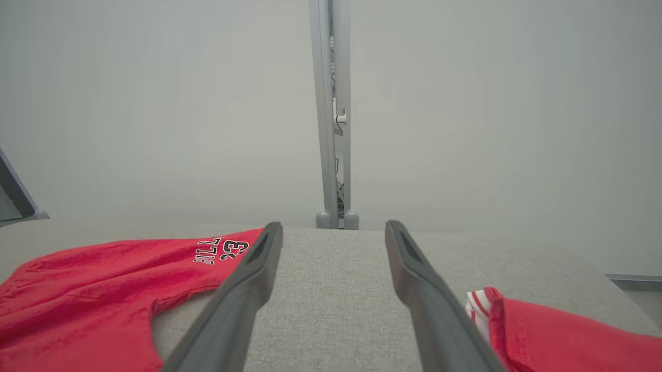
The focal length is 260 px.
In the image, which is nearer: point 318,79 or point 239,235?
point 239,235

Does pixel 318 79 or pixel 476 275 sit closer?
pixel 476 275

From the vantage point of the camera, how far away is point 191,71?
569 millimetres

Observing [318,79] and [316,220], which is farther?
[316,220]

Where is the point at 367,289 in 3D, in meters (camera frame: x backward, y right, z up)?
(-0.280, 0.041, -0.092)

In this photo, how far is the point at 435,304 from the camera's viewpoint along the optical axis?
69 millimetres

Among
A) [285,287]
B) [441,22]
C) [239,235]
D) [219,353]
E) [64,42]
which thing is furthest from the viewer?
[64,42]

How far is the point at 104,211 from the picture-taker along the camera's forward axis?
0.784m

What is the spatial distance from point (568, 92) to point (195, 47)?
0.781 metres

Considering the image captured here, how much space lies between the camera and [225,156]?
65.6cm

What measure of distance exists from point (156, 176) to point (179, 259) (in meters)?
0.516

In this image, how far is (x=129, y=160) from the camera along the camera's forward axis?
0.691 m

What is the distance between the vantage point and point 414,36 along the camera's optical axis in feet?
1.616

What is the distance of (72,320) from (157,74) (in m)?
0.565

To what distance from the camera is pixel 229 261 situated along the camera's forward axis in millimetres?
311

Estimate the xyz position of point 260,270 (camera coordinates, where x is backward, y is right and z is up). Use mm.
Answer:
(-87, -24, -22)

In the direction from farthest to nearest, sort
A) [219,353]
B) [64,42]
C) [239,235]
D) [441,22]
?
[64,42]
[441,22]
[239,235]
[219,353]

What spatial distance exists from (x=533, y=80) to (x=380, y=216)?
0.433m

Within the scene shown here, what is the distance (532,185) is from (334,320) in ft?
1.952

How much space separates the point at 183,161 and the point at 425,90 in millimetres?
625

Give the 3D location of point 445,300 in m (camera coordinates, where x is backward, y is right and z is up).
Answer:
(-0.069, 0.031, -0.026)

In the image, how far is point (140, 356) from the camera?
7.87 inches

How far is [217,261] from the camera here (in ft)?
1.017
